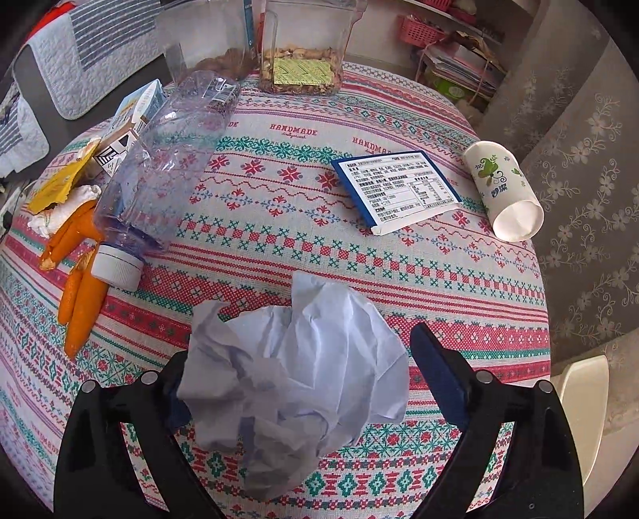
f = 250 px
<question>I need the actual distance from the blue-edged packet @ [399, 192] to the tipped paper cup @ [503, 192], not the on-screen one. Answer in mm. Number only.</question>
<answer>94</answer>
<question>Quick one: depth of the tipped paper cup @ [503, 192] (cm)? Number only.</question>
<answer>15.1</answer>
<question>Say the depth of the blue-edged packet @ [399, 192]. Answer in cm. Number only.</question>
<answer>15.3</answer>
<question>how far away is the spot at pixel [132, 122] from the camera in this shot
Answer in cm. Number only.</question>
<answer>12.8</answer>
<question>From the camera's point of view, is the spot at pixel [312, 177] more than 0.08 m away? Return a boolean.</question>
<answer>true</answer>
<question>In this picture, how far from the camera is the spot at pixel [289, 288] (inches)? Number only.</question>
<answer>5.3</answer>
